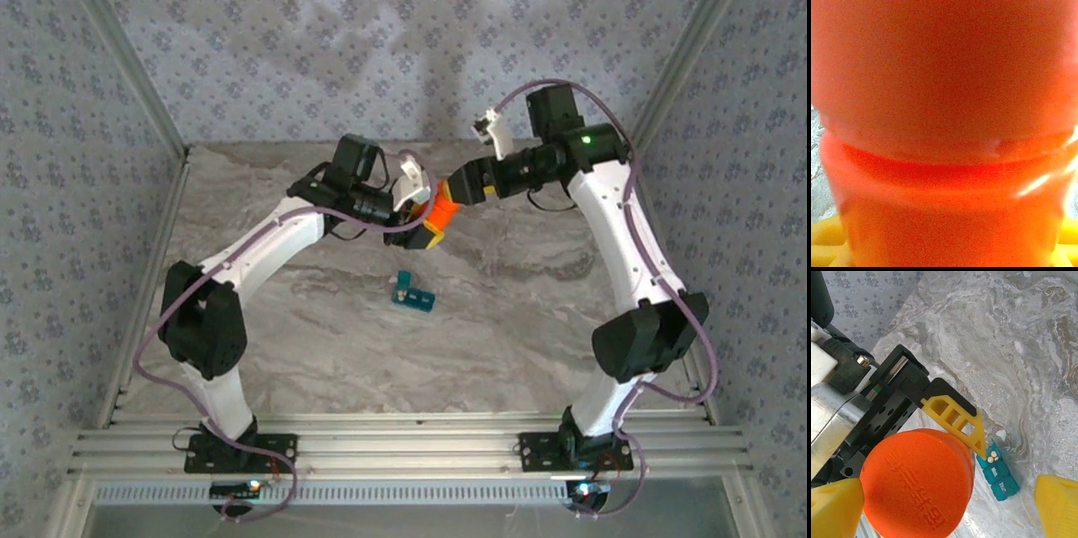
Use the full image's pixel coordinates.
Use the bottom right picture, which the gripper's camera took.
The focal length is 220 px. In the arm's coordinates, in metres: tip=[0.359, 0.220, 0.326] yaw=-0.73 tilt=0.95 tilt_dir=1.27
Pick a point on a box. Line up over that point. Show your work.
Box: pixel (998, 474)
Spot straight below the gripper: (949, 487)
Error right in the image ≈ -0.070 m (measured parallel to the ground, though from here the point appears right of the landing spot)
Error up in the image ≈ 0.026 m
Image right, in the arm's axes = (cos(yaw), sin(yaw)) = (cos(-0.73), sin(-0.73)) = (0.745, -0.667)
Image up, in the arm's axes = (-sin(yaw), cos(yaw)) = (0.667, 0.745)
Move = error right · image right + error up · image up = -0.070 · (0.745, -0.667) + 0.026 · (0.667, 0.745) = (-0.035, 0.066) m
New position = tip + move = (0.359, 0.220) + (-0.035, 0.066) = (0.324, 0.286) m
Length of the move = √((-0.035)² + 0.066²) = 0.075 m
Lined up before moving (within 0.02 m)? 0.075 ≥ 0.02, so no
